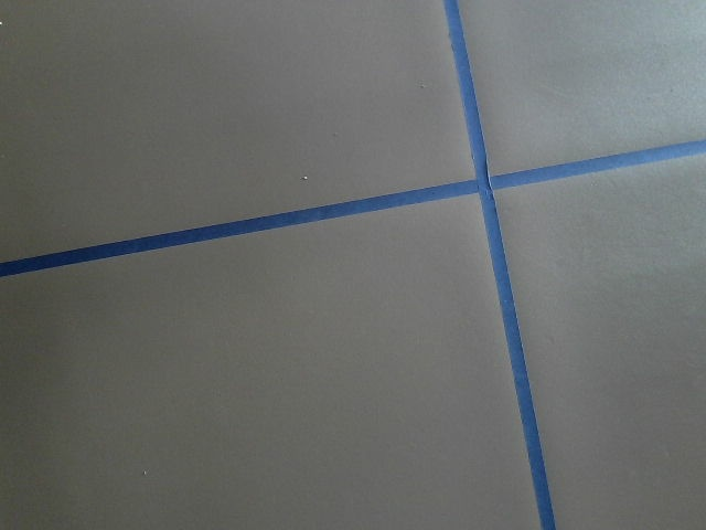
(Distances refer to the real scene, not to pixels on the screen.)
Euclidean the point at x=674, y=501–the point at x=238, y=74	17 in
sensor-to-point at x=51, y=370 distance	15 in
the point at x=140, y=57 distance from viewpoint	15 in
the point at x=512, y=57 distance from viewpoint	15 in
measured depth of the point at x=674, y=501	15 in
